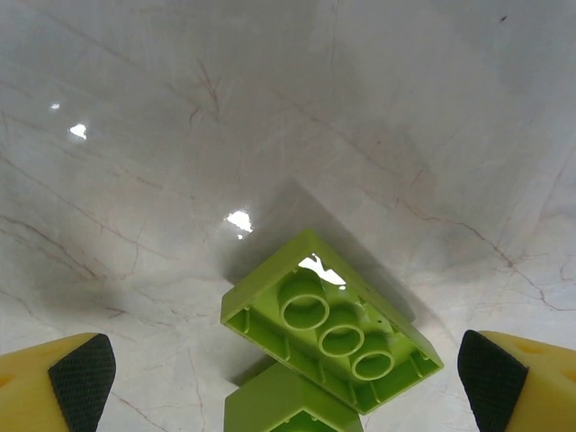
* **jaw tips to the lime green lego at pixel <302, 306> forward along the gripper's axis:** 0.007m.
